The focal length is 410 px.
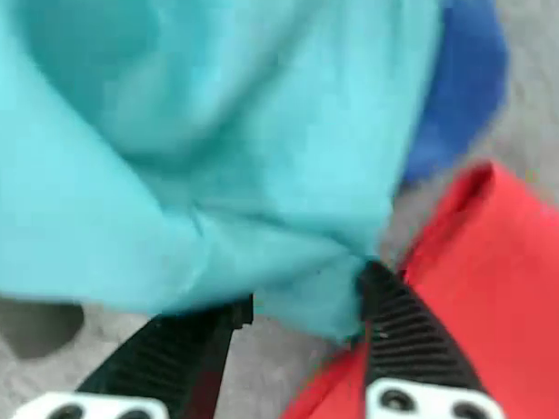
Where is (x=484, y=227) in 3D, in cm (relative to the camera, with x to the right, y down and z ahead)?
(6.1, 0.5, 12.5)

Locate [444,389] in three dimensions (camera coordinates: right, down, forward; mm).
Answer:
(29, 32, 75)

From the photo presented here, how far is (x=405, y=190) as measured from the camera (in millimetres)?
126

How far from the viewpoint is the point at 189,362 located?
8.6cm

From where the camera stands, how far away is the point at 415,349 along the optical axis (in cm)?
8.7

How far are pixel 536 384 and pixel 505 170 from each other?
84 mm

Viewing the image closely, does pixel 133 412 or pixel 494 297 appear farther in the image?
pixel 494 297

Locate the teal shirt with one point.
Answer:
(169,156)

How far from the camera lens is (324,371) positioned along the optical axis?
0.144m

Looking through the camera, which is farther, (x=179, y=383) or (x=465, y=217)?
(x=465, y=217)

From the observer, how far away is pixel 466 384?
0.078m

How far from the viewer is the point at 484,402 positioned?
0.072 m

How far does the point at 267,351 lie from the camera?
139mm

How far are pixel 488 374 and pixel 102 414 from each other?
5.23 inches

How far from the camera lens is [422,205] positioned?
0.421 ft

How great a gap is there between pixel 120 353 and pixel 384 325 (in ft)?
0.189

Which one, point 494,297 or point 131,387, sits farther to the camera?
point 494,297

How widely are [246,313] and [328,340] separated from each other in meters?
0.040
